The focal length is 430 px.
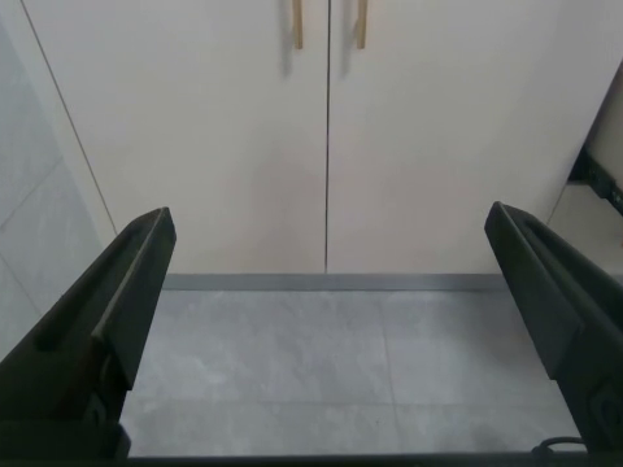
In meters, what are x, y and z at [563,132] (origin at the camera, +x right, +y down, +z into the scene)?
(0.376, -0.150, 0.626)

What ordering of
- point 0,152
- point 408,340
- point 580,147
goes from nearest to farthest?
point 0,152 < point 580,147 < point 408,340

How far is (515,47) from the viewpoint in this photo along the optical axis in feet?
1.784

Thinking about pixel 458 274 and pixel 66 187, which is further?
pixel 458 274

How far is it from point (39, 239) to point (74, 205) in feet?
0.346

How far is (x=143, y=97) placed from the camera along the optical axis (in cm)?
59.1

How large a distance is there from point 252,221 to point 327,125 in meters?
0.229

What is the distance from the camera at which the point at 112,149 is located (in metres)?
0.647

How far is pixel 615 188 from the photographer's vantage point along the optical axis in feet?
1.973

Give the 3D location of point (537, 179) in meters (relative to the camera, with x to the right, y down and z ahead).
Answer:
(0.367, -0.087, 0.683)

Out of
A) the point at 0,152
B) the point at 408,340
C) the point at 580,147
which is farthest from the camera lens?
the point at 408,340

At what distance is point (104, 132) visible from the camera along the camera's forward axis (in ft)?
2.060

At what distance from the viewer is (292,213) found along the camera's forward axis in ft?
2.422

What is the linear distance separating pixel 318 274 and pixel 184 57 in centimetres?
52.1

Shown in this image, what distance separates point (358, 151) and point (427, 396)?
0.456 metres

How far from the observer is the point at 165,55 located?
1.805 ft

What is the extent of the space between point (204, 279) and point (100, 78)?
19.05 inches

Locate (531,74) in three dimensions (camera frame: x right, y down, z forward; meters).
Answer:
(0.297, -0.215, 0.568)

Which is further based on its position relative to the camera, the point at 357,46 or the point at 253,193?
the point at 253,193

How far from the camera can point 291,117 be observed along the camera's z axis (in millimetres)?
613

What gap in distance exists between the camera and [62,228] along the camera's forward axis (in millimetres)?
648

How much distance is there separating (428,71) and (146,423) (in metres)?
0.718

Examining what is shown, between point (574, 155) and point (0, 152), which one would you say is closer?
point (0, 152)
